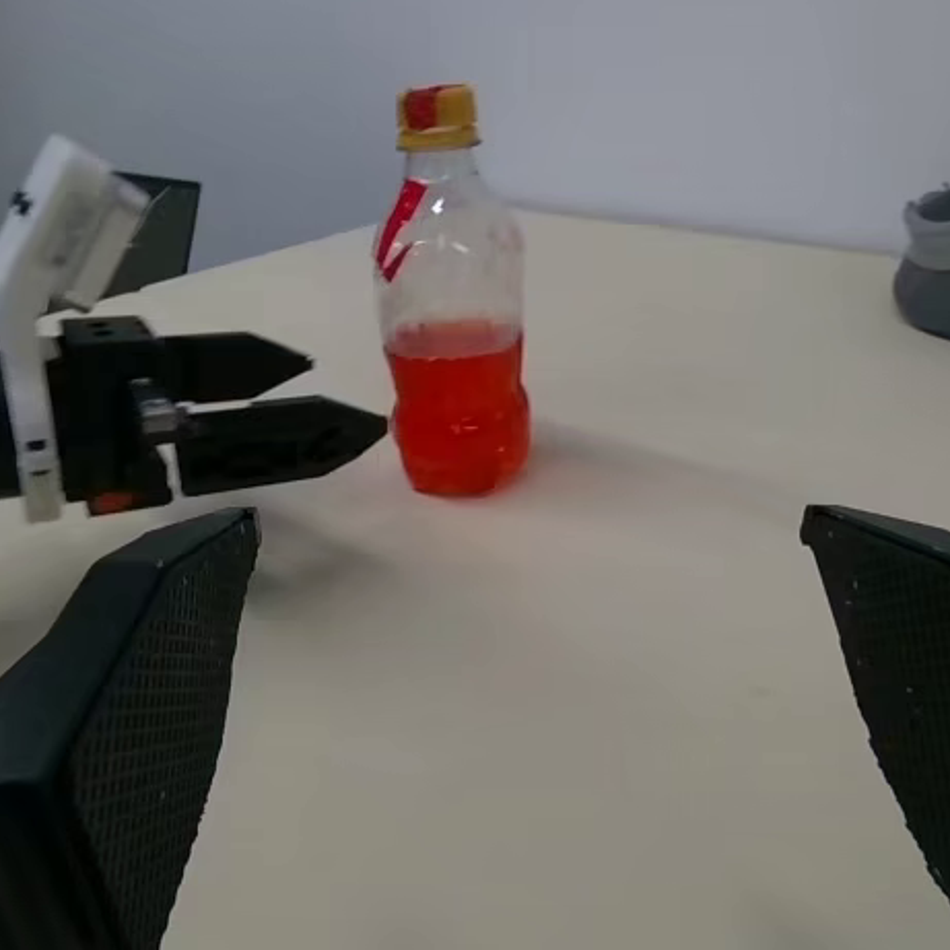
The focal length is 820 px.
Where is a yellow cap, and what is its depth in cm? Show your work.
Position in the image: (435, 116)
Edge pixels: (398, 121), (474, 115)
Size in the image = sqrt((474 - 398)**2 + (121 - 115)**2) = 76 px
Physical size ~ 2.9 cm
Distance = focal length * physical size / size in the image = 820 * 2.9 / 76 = 31.3 cm
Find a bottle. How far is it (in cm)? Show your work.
Position in the image: (450, 254)
Edge pixels: (437, 88), (464, 493)
Size in the image = sqrt((464 - 437)**2 + (493 - 88)**2) = 406 px
Physical size ~ 15.9 cm
Distance = focal length * physical size / size in the image = 820 * 15.9 / 406 = 32.1 cm
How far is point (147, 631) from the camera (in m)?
0.068
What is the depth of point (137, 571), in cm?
7.5
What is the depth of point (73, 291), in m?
0.248
